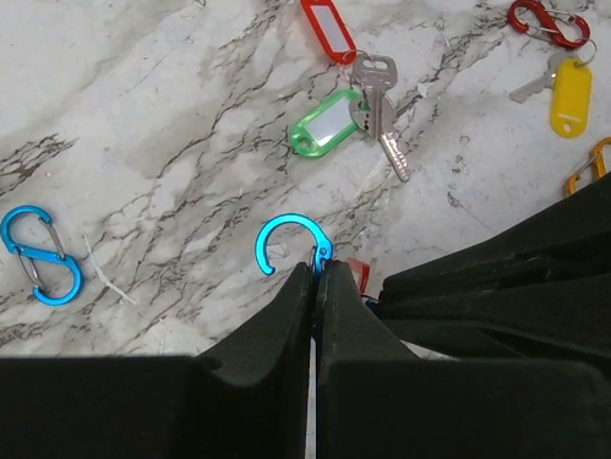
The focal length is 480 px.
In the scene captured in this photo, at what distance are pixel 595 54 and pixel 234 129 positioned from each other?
21.5 centimetres

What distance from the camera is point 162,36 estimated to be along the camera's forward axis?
26.1 cm

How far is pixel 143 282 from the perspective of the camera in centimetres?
24.1

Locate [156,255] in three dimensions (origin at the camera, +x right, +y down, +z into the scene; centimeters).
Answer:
(-7.3, 1.2, 24.3)

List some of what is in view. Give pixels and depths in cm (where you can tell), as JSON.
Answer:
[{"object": "open blue metal C-shaped keyring", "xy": [279, 239]}, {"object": "white marble tabletop", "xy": [132, 60], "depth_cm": 25.8}]

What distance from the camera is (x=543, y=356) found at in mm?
106

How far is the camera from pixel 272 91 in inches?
10.22

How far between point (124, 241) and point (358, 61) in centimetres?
15.6

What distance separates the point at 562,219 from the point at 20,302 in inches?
9.35

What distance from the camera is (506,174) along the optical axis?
260 millimetres

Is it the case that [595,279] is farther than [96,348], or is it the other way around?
[96,348]

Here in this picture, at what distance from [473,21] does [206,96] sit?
16.2 centimetres

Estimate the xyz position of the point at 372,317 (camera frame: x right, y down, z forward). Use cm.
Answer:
(1.4, 1.8, 9.7)

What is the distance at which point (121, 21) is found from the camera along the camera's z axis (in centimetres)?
26.1

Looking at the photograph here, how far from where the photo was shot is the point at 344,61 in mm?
258

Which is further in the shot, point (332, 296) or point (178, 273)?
point (178, 273)

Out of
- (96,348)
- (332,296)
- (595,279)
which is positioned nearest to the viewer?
(595,279)

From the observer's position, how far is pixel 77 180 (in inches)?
9.72
